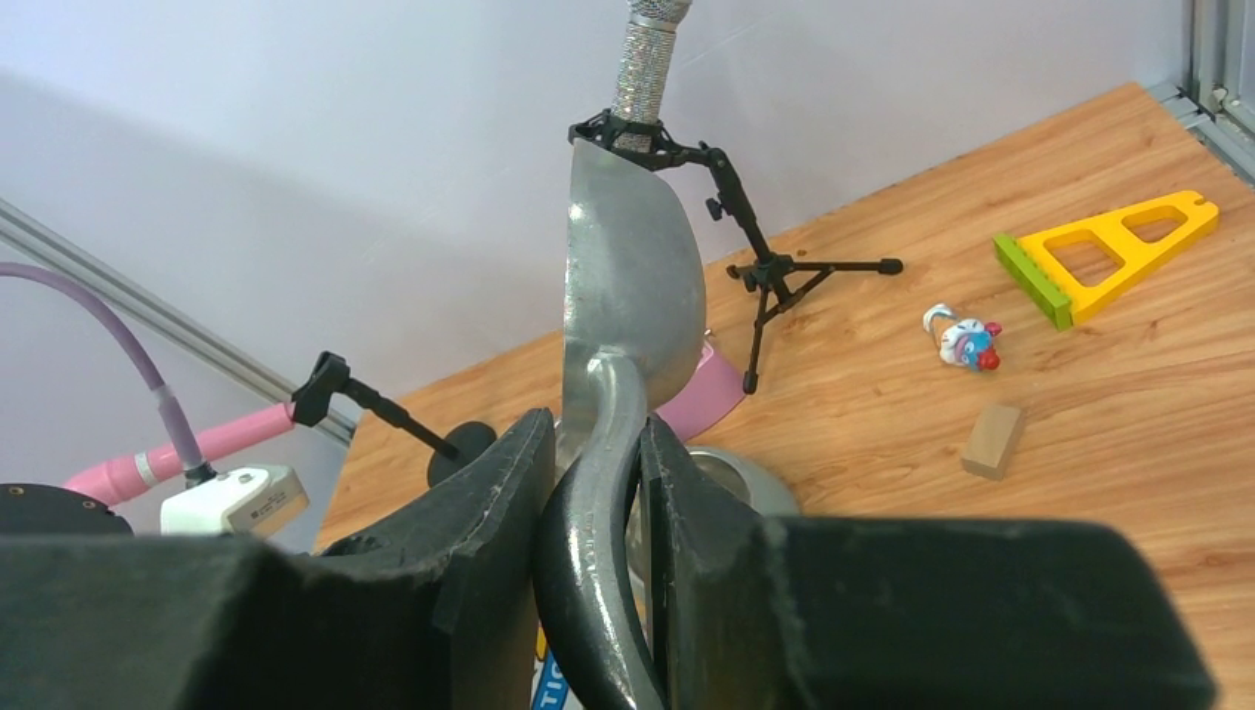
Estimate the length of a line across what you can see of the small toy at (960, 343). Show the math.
Real size ~ 3.9 cm
Endpoints: (953, 364), (969, 319)
Apparent size = sqrt((969 - 953)**2 + (364 - 319)**2) = 48 px
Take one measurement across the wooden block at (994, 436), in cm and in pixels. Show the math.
Real size ~ 5.5 cm
Endpoints: (979, 474), (1007, 405)
Apparent size = sqrt((1007 - 979)**2 + (474 - 405)**2) = 74 px
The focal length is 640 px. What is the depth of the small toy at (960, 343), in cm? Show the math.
Distance = focal length * real size / apparent size = 640 * 3.9 / 48 = 52.0 cm
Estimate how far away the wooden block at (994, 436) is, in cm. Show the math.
Distance = focal length * real size / apparent size = 640 * 5.5 / 74 = 47.6 cm
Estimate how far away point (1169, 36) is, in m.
0.573
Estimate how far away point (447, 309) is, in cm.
87.4
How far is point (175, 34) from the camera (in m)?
0.613
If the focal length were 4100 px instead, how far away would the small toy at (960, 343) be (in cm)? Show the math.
Distance = focal length * real size / apparent size = 4100 * 3.9 / 48 = 333.1 cm
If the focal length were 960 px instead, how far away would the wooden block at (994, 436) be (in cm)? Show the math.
Distance = focal length * real size / apparent size = 960 * 5.5 / 74 = 71.4 cm
